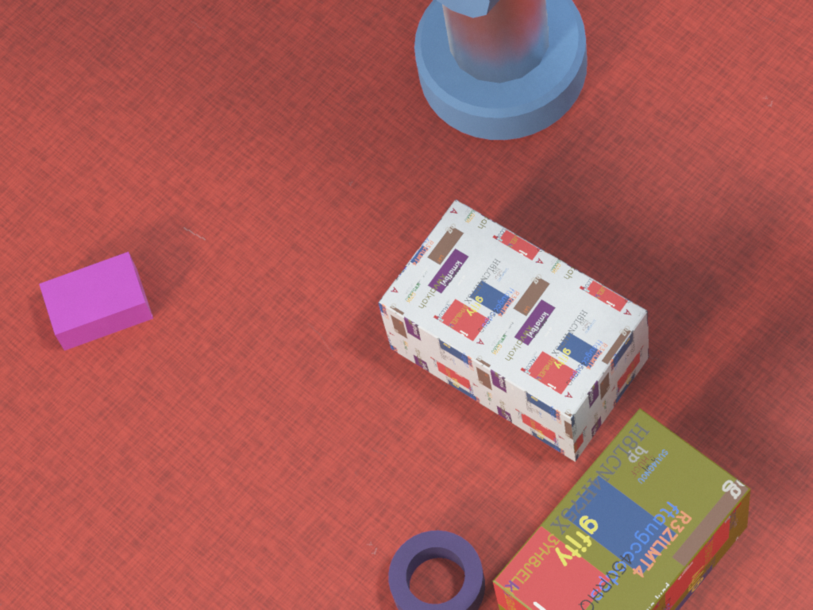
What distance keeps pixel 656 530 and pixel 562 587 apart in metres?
0.06

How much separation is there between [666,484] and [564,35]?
295mm

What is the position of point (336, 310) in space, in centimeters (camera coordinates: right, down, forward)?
(-4.1, 0.3, 134.6)

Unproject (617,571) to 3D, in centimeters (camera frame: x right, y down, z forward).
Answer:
(10.8, 13.7, 120.0)

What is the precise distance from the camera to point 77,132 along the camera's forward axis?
1413 millimetres

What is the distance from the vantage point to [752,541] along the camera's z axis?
1.26 meters

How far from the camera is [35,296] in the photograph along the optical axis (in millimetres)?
1370

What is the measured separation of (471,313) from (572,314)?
0.06 meters

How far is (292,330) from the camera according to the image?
1.34 m

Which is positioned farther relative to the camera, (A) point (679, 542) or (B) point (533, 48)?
(B) point (533, 48)

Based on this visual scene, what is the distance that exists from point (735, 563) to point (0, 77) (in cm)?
54.0

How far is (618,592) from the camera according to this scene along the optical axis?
1.20 m

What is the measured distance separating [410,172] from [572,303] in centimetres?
16.6

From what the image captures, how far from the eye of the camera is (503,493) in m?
1.29

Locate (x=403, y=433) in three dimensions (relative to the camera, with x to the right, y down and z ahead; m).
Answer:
(-0.002, 0.072, 1.311)

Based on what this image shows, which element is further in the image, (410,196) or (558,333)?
(410,196)

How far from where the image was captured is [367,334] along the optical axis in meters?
1.34

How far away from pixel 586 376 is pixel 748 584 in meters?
0.14

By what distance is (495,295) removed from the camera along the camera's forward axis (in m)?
1.27

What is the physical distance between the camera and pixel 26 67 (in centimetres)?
143.6

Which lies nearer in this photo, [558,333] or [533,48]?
[558,333]
